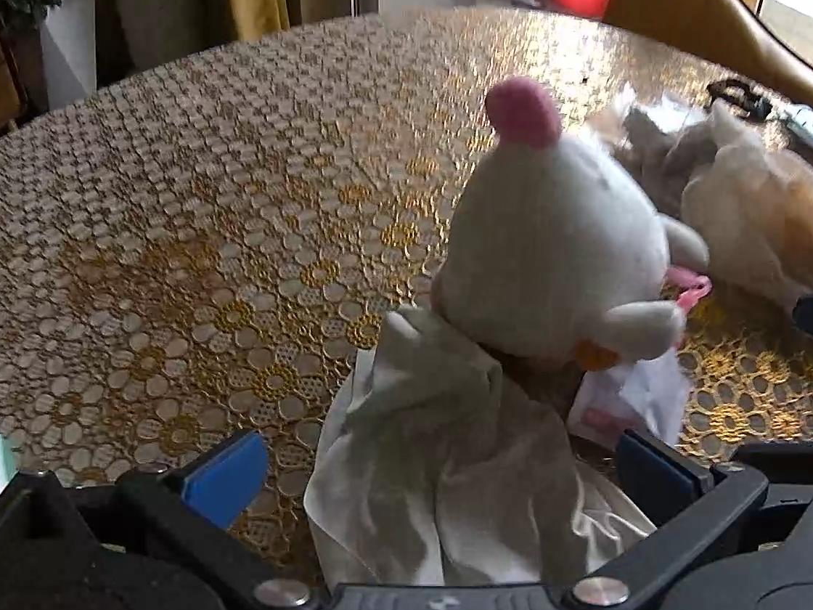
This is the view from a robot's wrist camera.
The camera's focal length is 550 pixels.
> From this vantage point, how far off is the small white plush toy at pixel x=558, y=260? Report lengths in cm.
18.1
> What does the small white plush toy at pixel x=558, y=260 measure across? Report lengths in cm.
8.3
